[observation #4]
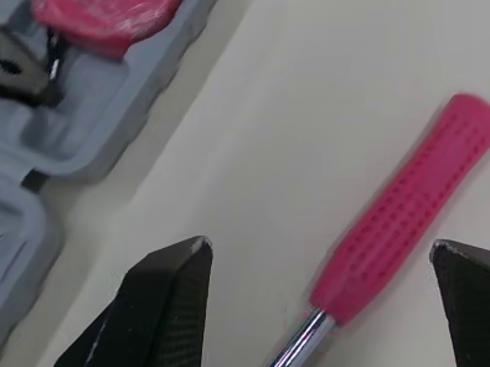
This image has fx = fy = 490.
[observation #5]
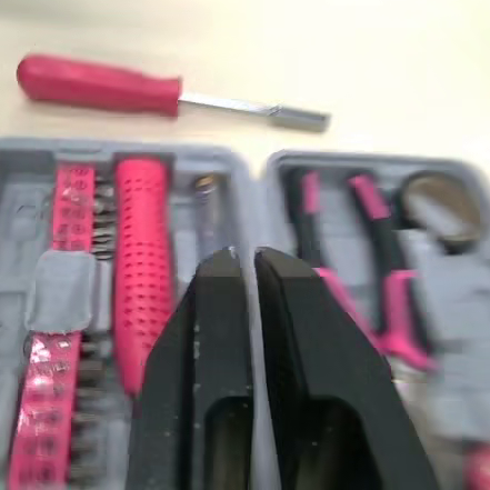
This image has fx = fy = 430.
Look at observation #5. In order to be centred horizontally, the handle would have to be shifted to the right.
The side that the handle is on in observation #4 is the right.
